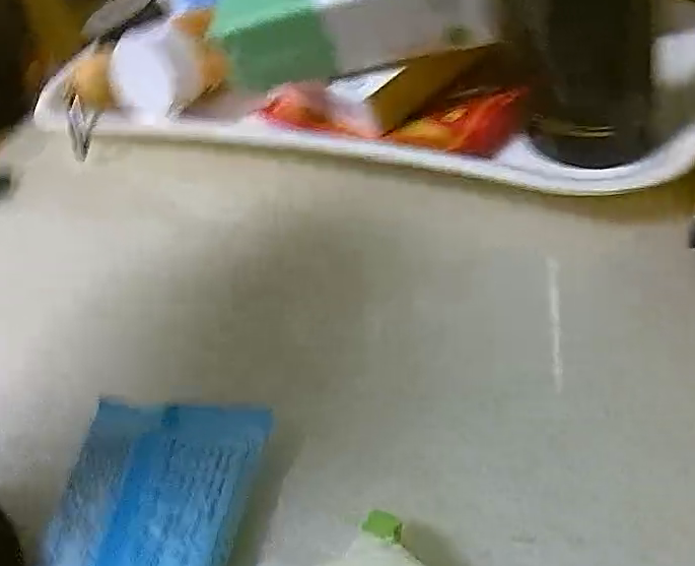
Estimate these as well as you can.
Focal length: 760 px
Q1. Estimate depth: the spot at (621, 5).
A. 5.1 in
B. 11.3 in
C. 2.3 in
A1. B

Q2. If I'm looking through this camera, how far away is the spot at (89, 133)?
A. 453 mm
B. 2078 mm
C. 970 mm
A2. A

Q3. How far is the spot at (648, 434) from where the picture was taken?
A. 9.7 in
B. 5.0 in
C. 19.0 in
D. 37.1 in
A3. A

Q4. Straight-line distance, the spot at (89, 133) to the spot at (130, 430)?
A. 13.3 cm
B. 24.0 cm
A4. B

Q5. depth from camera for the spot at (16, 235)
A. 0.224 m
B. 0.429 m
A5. B

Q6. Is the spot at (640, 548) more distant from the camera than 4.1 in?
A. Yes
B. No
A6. A

